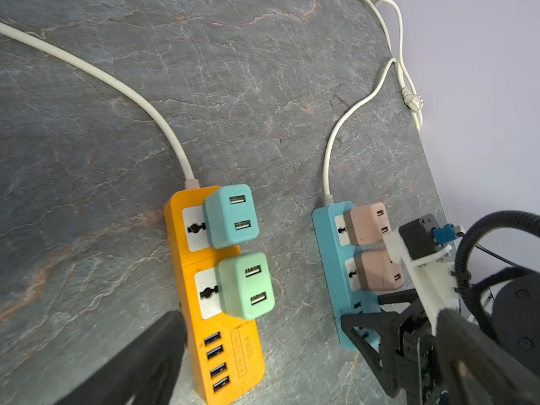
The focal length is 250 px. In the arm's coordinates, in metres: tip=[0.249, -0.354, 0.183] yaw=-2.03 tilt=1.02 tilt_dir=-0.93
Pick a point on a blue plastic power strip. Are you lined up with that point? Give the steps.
Blue plastic power strip: pixel (333, 257)
Spot straight below the gripper: (196, 310)
Gap right in the picture ~ 0.149 m
Gap up in the picture ~ 0.048 m
Picture right, in the arm's axes = (cos(yaw), sin(yaw)) = (cos(-2.03), sin(-2.03)) = (-0.443, -0.896)
Picture up, in the arm's axes = (-sin(yaw), cos(yaw)) = (0.896, -0.443)
Move = gap right * picture right + gap up * picture up = 0.149 * (-0.443, -0.896) + 0.048 * (0.896, -0.443) = (-0.023, -0.155) m
New position = tip + move = (0.249, -0.354) + (-0.023, -0.155) = (0.226, -0.509) m
Distance to move = sqrt((-0.023)**2 + (-0.155)**2) = 0.157 m
Lined up (within 0.02 m)? 0.157 >= 0.02, so no
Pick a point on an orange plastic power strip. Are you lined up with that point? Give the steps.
Orange plastic power strip: pixel (220, 342)
Spot straight below the gripper: (196, 310)
Gap right in the picture ~ 0.022 m
Gap up in the picture ~ -0.022 m
Picture right, in the arm's axes = (cos(yaw), sin(yaw)) = (cos(-2.03), sin(-2.03)) = (-0.443, -0.896)
Picture up, in the arm's axes = (-sin(yaw), cos(yaw)) = (0.896, -0.443)
Move = gap right * picture right + gap up * picture up = 0.022 * (-0.443, -0.896) + (-0.022) * (0.896, -0.443) = (-0.029, -0.010) m
New position = tip + move = (0.249, -0.354) + (-0.029, -0.010) = (0.220, -0.364) m
Distance to move = sqrt((-0.029)**2 + (-0.010)**2) = 0.031 m
Lined up (within 0.02 m)? 0.031 >= 0.02, so no
